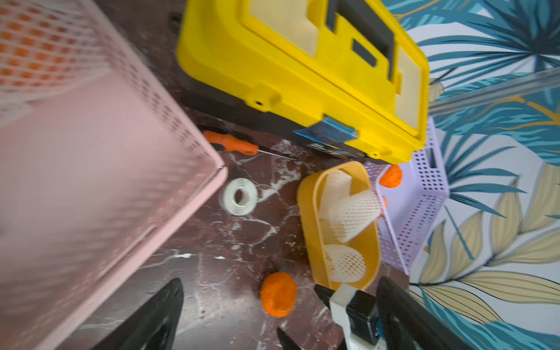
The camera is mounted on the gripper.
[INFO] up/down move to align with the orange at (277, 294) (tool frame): down 0.22 metres
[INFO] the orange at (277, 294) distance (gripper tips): 0.26 metres
